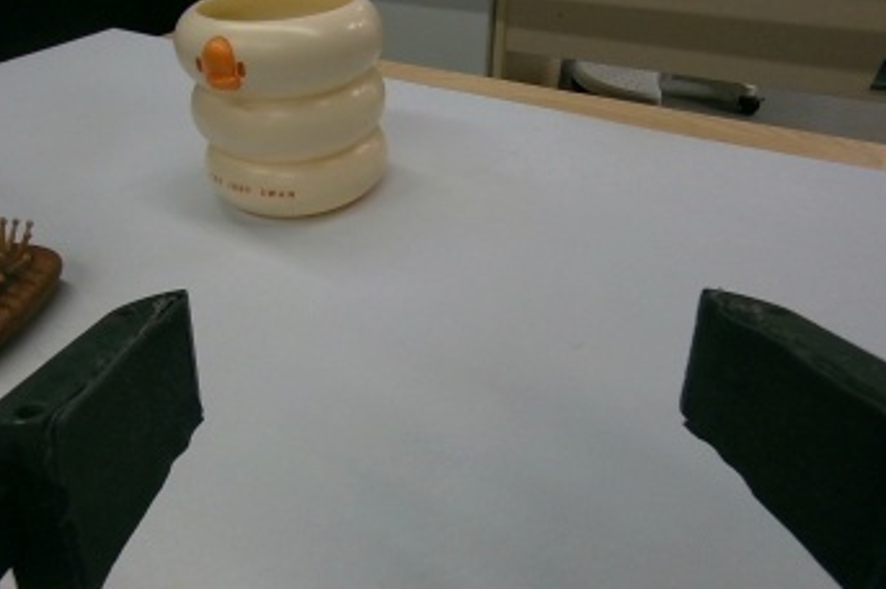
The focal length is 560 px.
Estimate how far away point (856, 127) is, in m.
1.288
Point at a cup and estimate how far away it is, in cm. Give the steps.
Position in the image: (285, 96)
Edges: (192, 104), (383, 96)
Apparent size = √((383 − 192)² + (104 − 96)²) = 191 px
True size ≈ 9.6 cm
Depth = focal length × true size ÷ apparent size = 560 × 9.6 ÷ 191 = 28.1 cm
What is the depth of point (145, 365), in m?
0.077
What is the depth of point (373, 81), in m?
0.286
